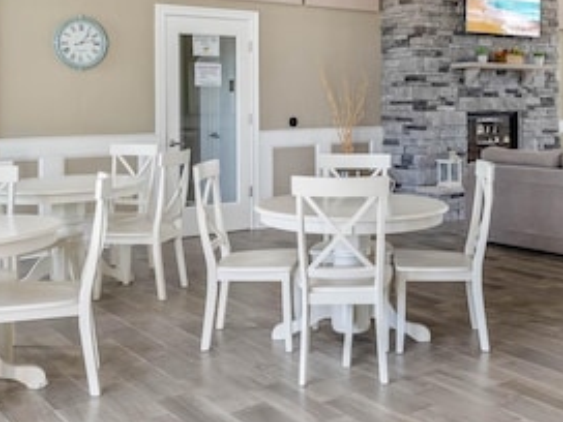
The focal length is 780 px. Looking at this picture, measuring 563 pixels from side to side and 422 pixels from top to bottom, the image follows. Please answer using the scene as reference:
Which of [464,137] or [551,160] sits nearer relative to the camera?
[551,160]

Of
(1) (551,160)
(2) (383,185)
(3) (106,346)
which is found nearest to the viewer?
(2) (383,185)

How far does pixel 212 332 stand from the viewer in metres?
4.38

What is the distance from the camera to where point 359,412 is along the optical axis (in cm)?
336

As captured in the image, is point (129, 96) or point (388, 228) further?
point (129, 96)

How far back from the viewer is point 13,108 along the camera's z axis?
647cm

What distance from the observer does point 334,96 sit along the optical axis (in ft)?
26.6

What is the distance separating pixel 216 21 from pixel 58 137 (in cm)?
179

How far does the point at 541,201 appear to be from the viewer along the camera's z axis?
6144 mm

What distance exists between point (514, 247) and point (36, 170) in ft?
13.1

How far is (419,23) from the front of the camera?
7921mm

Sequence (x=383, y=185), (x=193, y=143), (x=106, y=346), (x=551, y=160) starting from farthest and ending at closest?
1. (x=193, y=143)
2. (x=551, y=160)
3. (x=106, y=346)
4. (x=383, y=185)

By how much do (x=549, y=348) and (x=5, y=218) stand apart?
279cm

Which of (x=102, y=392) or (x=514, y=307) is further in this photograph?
(x=514, y=307)

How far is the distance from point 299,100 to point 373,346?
417 cm

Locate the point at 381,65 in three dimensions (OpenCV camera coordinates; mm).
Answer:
(1103, -1607, 8388)

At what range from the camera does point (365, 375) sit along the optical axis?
3.78m

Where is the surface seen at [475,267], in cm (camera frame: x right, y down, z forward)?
(101, 30, 399)

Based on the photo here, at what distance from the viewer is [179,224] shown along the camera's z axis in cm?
564

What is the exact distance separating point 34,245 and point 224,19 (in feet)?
14.4

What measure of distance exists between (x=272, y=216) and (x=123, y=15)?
11.9ft

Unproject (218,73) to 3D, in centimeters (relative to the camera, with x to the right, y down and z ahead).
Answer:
(-59, -132, 744)

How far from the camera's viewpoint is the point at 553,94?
920 cm
